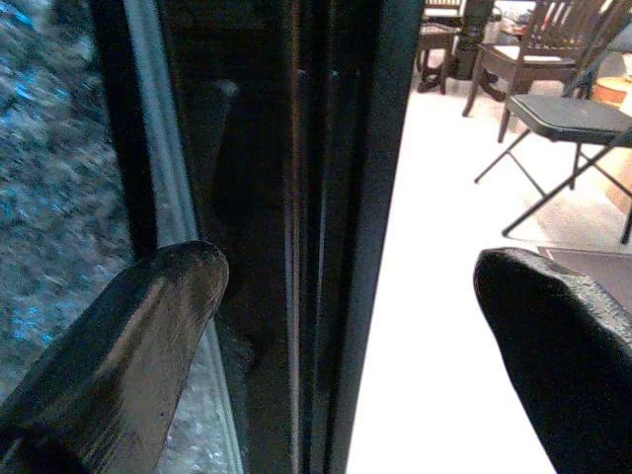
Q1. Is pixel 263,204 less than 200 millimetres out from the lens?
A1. yes

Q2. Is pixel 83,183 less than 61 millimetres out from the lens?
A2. no

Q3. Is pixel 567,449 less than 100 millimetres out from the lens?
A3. yes

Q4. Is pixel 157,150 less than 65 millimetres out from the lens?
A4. no

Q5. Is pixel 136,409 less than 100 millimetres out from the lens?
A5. yes

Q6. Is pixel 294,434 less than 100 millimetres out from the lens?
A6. no

